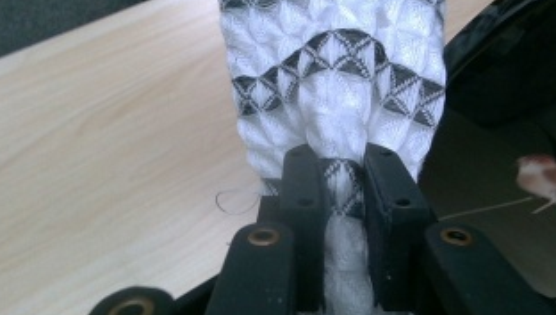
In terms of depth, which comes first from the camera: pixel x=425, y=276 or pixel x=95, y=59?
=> pixel x=425, y=276
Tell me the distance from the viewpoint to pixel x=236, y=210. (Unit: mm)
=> 308 millimetres
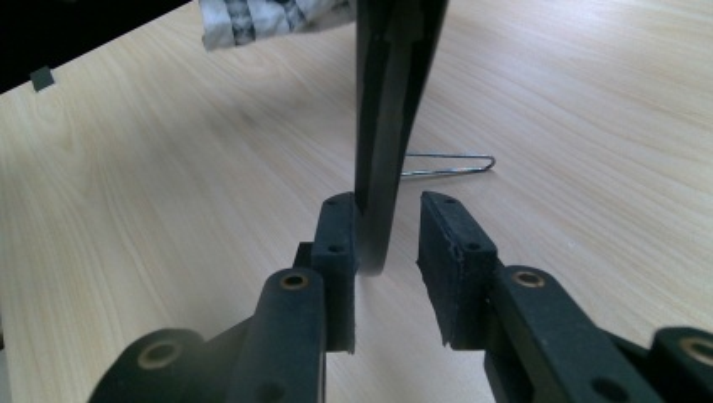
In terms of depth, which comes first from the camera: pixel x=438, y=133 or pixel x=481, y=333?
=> pixel x=481, y=333
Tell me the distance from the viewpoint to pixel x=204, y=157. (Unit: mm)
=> 284 millimetres
